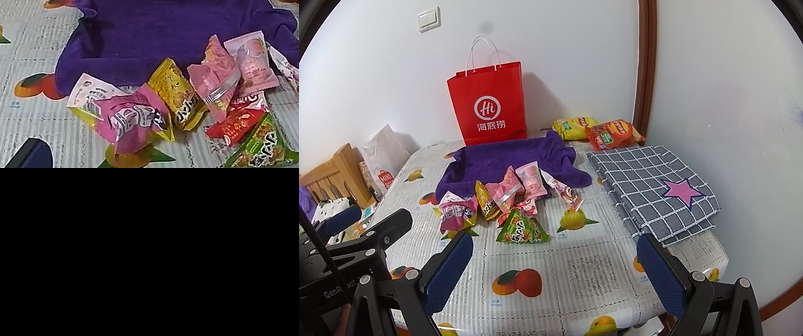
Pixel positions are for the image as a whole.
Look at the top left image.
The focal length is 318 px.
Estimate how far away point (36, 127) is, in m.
0.35
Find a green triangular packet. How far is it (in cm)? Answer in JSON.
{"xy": [261, 147], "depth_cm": 31.5}
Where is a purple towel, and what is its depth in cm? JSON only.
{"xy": [160, 23], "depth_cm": 54.9}
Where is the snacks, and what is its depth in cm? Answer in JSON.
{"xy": [191, 100], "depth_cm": 37.7}
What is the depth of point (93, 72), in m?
0.41
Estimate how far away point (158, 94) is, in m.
0.39
